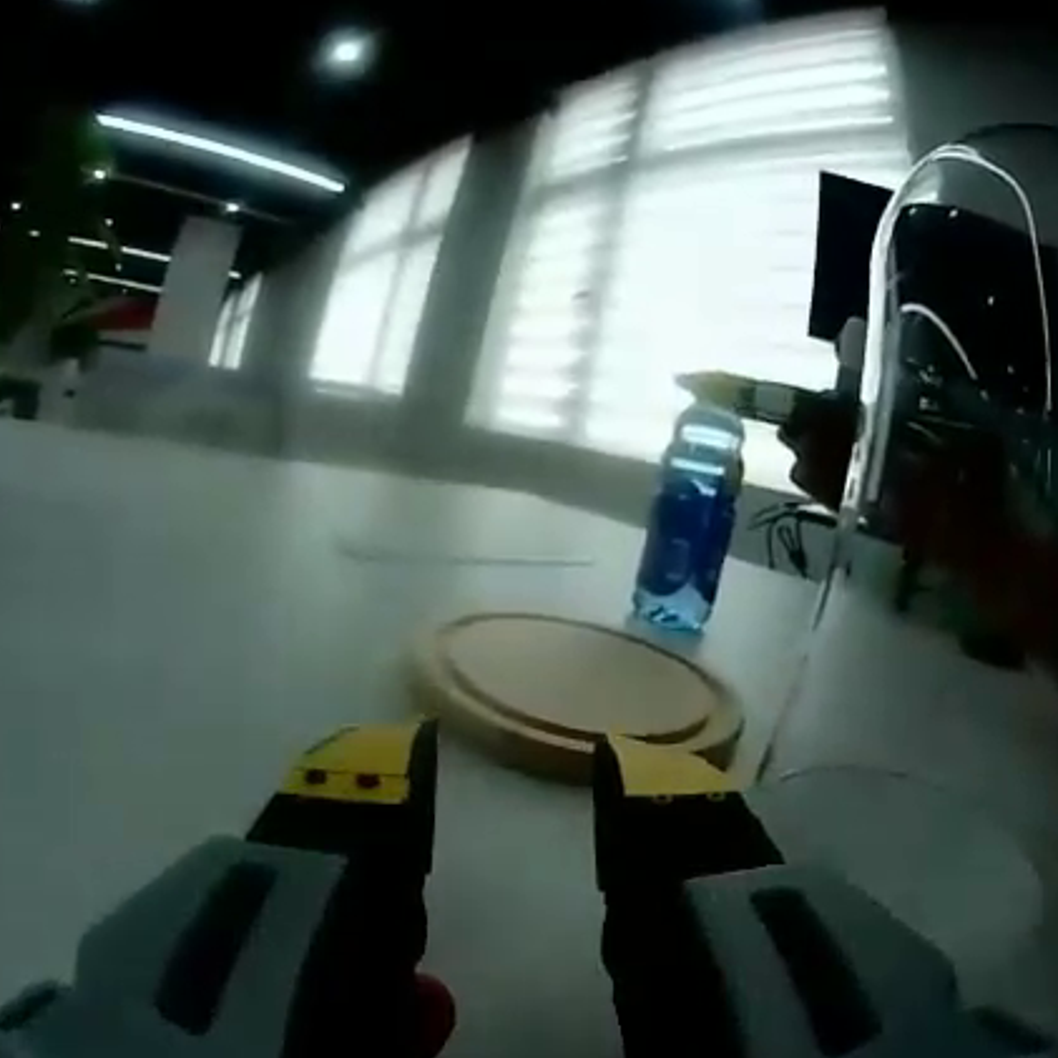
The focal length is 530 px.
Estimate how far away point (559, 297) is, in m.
2.100
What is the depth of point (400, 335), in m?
3.047
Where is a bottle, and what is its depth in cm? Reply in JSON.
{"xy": [689, 521], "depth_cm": 42.6}
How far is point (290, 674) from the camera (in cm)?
21.5
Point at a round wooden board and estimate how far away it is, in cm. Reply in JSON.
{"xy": [529, 684], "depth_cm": 23.5}
